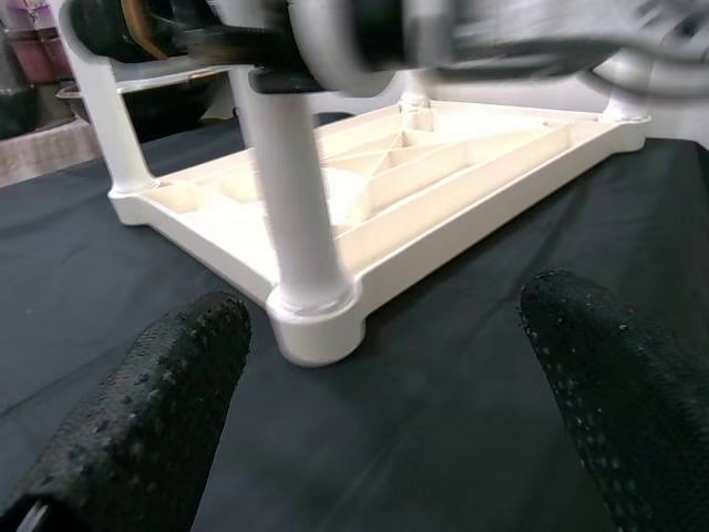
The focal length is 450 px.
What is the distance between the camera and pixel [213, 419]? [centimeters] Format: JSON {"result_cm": 7.9}
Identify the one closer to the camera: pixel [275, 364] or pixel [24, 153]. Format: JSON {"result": "pixel [275, 364]"}
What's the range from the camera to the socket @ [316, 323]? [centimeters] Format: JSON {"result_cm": 24.8}
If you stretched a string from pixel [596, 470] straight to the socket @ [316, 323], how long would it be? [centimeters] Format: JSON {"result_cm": 18.4}
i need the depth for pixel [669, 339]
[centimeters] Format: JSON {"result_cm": 6.8}
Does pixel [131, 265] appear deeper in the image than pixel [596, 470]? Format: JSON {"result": true}
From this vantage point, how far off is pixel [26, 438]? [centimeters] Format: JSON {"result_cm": 23.3}
